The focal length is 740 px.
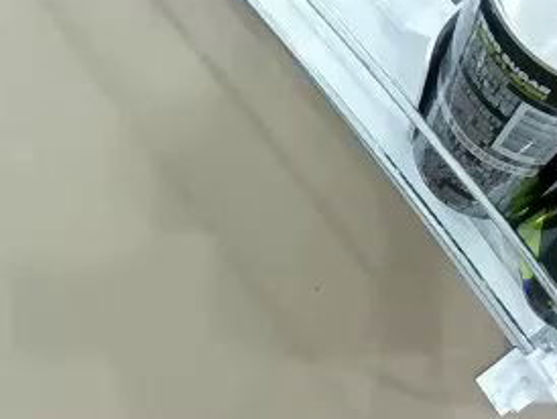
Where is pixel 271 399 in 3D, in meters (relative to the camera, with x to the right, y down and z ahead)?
(-0.002, 0.068, 0.256)

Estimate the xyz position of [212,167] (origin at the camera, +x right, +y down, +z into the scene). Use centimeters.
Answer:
(-2.5, -1.6, 27.5)

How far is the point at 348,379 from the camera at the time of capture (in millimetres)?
257

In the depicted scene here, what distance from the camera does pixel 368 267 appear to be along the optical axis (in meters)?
0.266

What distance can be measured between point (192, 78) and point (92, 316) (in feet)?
0.328

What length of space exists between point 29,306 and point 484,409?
6.85 inches

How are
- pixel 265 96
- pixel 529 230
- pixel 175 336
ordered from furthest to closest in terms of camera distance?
pixel 265 96 > pixel 175 336 > pixel 529 230

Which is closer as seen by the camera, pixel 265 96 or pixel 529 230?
pixel 529 230

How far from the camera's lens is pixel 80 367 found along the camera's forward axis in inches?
10.17

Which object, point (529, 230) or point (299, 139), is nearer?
point (529, 230)

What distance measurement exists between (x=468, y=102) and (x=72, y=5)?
0.180m

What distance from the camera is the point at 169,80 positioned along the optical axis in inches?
11.17

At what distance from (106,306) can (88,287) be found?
0.033ft

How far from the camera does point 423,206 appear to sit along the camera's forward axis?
0.261 metres

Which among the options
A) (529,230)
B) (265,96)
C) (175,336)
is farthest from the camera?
(265,96)

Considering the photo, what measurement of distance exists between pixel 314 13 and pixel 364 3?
0.021 metres

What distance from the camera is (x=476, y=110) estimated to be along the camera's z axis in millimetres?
190

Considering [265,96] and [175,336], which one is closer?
[175,336]

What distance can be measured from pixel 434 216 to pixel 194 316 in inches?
3.69

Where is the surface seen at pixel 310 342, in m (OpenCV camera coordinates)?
(0.012, 0.048, 0.260)

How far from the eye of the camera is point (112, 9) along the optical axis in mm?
292

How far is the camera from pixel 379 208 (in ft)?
0.891

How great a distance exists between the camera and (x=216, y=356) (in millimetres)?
259
